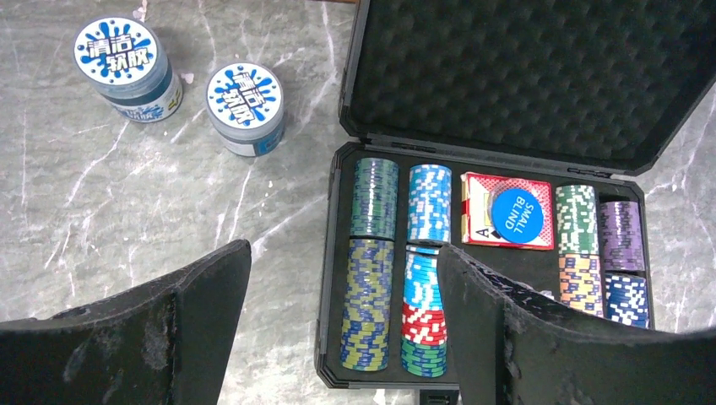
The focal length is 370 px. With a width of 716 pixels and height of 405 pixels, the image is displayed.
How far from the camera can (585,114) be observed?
35.9 centimetres

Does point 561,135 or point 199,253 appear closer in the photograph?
point 199,253

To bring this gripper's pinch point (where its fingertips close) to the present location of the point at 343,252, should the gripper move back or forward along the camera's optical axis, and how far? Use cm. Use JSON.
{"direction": "forward", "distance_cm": 16.3}

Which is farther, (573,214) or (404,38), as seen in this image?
(573,214)

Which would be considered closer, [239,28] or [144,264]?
[144,264]

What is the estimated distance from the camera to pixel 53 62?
1.111ft

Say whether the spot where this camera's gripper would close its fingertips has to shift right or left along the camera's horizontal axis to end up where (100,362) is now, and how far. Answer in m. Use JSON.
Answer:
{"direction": "left", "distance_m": 0.039}

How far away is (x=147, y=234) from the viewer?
330 mm

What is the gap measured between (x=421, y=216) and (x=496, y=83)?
0.14 metres

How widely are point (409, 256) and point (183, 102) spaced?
264 millimetres

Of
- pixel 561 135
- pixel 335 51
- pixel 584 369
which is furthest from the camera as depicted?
pixel 335 51

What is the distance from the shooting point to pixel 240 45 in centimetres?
37.9

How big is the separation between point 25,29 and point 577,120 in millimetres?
538

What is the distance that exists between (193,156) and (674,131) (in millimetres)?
472

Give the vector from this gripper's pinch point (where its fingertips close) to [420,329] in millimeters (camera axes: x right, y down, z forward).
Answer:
(58, 85, 150)

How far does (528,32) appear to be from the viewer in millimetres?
311

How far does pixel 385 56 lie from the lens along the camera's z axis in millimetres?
311

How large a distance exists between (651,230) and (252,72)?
492 mm

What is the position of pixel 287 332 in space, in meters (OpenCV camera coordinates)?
(-0.065, 0.120, 0.340)

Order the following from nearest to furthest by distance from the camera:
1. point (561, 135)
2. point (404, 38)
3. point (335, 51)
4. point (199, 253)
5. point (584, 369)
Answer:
1. point (584, 369)
2. point (404, 38)
3. point (199, 253)
4. point (561, 135)
5. point (335, 51)

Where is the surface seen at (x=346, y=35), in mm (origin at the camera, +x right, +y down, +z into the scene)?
(-12, -190, 406)

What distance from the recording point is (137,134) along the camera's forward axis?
343 mm

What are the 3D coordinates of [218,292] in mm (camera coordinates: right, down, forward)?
(-44, 28, 114)

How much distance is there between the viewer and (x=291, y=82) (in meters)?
0.38

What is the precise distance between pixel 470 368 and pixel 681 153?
55.3 centimetres

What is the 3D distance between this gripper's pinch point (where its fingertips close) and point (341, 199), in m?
0.17

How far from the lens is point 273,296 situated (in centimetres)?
34.3
